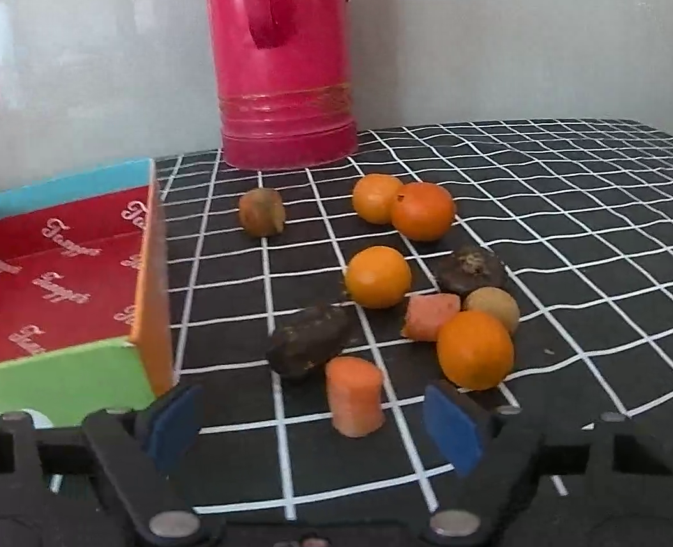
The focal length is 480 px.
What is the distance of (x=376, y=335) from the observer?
0.223 metres

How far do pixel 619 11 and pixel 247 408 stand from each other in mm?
770

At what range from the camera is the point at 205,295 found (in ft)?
0.866

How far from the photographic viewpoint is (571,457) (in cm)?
8.3

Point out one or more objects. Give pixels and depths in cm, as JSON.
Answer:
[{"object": "tall red thermos", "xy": [287, 8], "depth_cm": 38.0}, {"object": "red floor", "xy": [9, 283], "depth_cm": 27.9}]

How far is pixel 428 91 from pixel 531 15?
198 millimetres

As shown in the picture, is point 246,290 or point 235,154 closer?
point 246,290

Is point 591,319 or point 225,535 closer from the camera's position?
point 225,535

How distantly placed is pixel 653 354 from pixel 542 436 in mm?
152

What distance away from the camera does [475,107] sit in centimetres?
60.3

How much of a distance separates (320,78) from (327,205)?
0.146 meters

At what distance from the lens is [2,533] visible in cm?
4.7

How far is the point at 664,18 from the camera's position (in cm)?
57.9

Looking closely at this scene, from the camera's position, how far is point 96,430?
3.30 inches

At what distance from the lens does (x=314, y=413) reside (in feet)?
0.599

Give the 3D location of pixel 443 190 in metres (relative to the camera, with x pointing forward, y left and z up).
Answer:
(0.294, -0.068, 0.053)

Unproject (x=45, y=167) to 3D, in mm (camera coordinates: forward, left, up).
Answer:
(528, 378, 139)

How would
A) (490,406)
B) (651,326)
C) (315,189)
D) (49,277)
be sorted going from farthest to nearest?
1. (315,189)
2. (49,277)
3. (651,326)
4. (490,406)
